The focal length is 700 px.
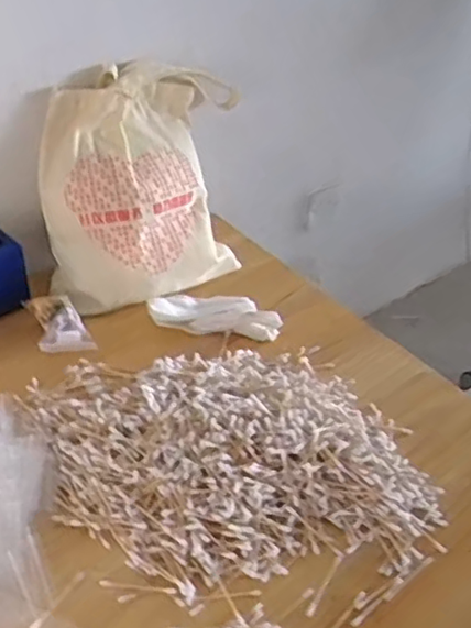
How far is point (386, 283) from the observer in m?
2.043

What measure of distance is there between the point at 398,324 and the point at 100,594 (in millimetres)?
1425

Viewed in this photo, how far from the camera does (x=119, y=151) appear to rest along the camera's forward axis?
90.7 centimetres

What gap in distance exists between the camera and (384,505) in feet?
2.423

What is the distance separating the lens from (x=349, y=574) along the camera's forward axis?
0.695 metres

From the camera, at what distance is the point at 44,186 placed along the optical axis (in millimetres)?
926

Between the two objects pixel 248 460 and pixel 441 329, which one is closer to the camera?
pixel 248 460

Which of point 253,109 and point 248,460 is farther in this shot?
point 253,109

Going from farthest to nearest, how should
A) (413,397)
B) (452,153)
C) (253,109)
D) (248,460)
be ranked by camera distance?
(253,109)
(452,153)
(413,397)
(248,460)

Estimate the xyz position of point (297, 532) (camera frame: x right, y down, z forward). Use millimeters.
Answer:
(63, 223, 717)

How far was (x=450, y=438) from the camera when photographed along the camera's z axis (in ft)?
2.960

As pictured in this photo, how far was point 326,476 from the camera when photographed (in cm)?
74.9

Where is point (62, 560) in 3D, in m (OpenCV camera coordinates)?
(-0.166, 0.236, 0.668)

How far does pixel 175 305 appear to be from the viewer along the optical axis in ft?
3.162

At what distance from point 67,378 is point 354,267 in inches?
51.59

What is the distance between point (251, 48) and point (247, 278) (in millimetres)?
802

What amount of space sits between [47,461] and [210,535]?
0.635 ft

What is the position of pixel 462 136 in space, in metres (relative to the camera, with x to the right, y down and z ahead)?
(0.451, -0.352, 1.414)

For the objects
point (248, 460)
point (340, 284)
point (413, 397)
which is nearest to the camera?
point (248, 460)

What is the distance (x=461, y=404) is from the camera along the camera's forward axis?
92.0 centimetres

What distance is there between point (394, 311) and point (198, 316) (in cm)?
109.3

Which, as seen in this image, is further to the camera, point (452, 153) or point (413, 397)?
point (452, 153)

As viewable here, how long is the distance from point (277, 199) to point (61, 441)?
52.52 inches
